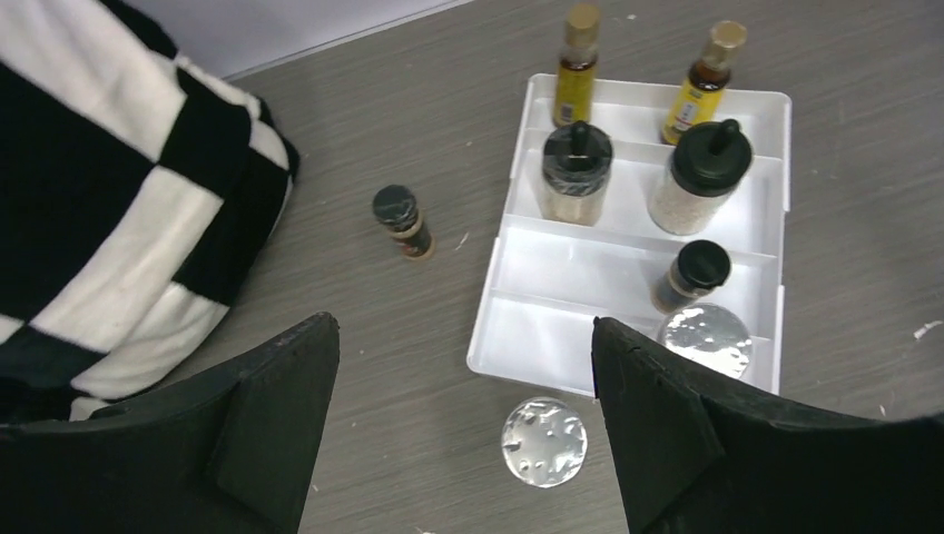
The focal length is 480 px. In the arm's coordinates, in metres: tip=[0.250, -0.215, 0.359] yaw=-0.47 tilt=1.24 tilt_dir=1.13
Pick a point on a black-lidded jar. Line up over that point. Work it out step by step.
Black-lidded jar: pixel (699, 272)
Spot straight below the gripper: (505, 414)
Error right in the image ≈ 0.161 m
Error up in the image ≈ 0.098 m
Image right, in the arm's axes = (cos(yaw), sin(yaw)) = (cos(-0.47), sin(-0.47)) = (0.892, -0.453)
Image up, in the arm's axes = (-sin(yaw), cos(yaw)) = (0.453, 0.892)
Move = error right × image right + error up × image up = 0.161 × (0.892, -0.453) + 0.098 × (0.453, 0.892) = (0.188, 0.014) m
New position = tip + move = (0.250, -0.215) + (0.188, 0.014) = (0.438, -0.201) m
Length of the move = √(0.188² + 0.014²) = 0.189 m
Lined up before moving (within 0.02 m)? 0.189 ≥ 0.02, so no
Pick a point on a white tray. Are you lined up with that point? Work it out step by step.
White tray: pixel (574, 273)
Spot straight below the gripper: (505, 414)
Error right in the image ≈ 0.077 m
Error up in the image ≈ 0.140 m
Image right, in the arm's axes = (cos(yaw), sin(yaw)) = (cos(-0.47), sin(-0.47)) = (0.892, -0.453)
Image up, in the arm's axes = (-sin(yaw), cos(yaw)) = (0.453, 0.892)
Move = error right × image right + error up × image up = 0.077 × (0.892, -0.453) + 0.140 × (0.453, 0.892) = (0.132, 0.090) m
New position = tip + move = (0.250, -0.215) + (0.132, 0.090) = (0.382, -0.125) m
Length of the move = √(0.132² + 0.090²) = 0.160 m
Lined up (within 0.02 m)? 0.160 ≥ 0.02, so no
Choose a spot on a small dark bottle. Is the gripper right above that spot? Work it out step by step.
Small dark bottle: pixel (709, 72)
Spot straight below the gripper: (505, 414)
Error right in the image ≈ 0.194 m
Error up in the image ≈ 0.277 m
Image right, in the arm's axes = (cos(yaw), sin(yaw)) = (cos(-0.47), sin(-0.47)) = (0.892, -0.453)
Image up, in the arm's axes = (-sin(yaw), cos(yaw)) = (0.453, 0.892)
Move = error right × image right + error up × image up = 0.194 × (0.892, -0.453) + 0.277 × (0.453, 0.892) = (0.299, 0.159) m
New position = tip + move = (0.250, -0.215) + (0.299, 0.159) = (0.549, -0.056) m
Length of the move = √(0.299² + 0.159²) = 0.339 m
Lined up (within 0.02 m)? 0.339 ≥ 0.02, so no
